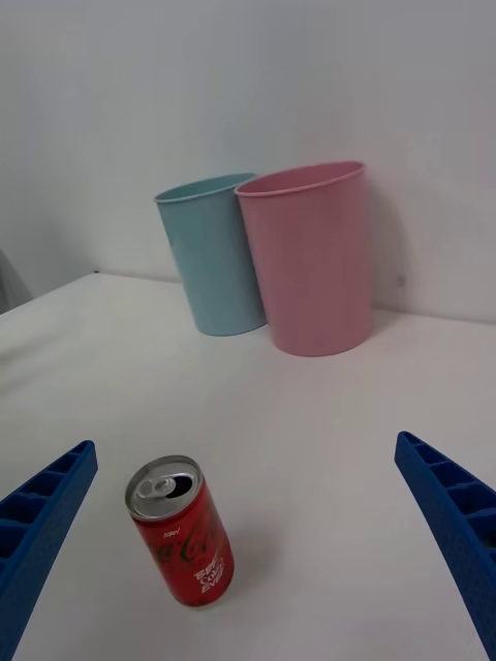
Question: In this picture, how far from the camera is the can @ (183, 535)?
Answer: About 25.2 centimeters

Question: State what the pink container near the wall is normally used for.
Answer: It looks like a waste bin, which is normally used for holding rubbish.

Question: What is the range offset of the point at (313, 494) behind the point at (194, 585)?
Answer: About 8.3 centimeters

Question: Which is closer to where the photo was taken from, the point at (163, 597) or the point at (105, 145)?
Answer: The point at (163, 597)

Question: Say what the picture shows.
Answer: An opened red Coca-Cola can stands on a white surface between two blue gripper fingers, with a light blue bin and a pink bin behind it against a white wall.

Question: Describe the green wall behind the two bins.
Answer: The wall behind the two bins is white, not green.

Question: How much further away from here is the point at (132, 306) than the point at (466, 631)?
Answer: About 61.1 centimeters

